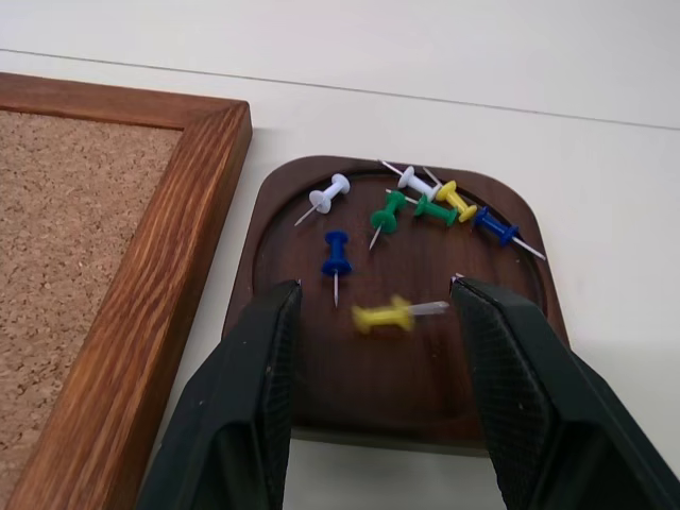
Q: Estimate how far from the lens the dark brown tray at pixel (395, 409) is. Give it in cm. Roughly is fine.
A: Approx. 10 cm
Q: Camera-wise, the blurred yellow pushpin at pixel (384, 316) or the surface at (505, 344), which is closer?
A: The surface at (505, 344)
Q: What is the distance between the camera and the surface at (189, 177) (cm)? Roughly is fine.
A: Approx. 13 cm
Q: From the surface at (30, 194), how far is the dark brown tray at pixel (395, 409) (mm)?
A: Approx. 126 mm
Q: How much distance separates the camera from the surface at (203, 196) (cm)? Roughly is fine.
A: Approx. 13 cm
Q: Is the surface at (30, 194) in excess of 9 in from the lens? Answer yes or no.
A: No
